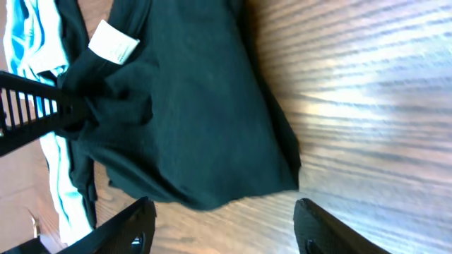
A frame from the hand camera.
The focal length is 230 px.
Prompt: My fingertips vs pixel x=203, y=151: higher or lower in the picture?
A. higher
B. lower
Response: B

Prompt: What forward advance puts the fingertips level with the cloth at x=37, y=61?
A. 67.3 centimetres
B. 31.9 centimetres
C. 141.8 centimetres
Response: B

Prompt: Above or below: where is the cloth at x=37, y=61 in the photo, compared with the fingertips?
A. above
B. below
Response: A

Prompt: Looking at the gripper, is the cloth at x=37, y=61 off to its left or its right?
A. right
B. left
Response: B

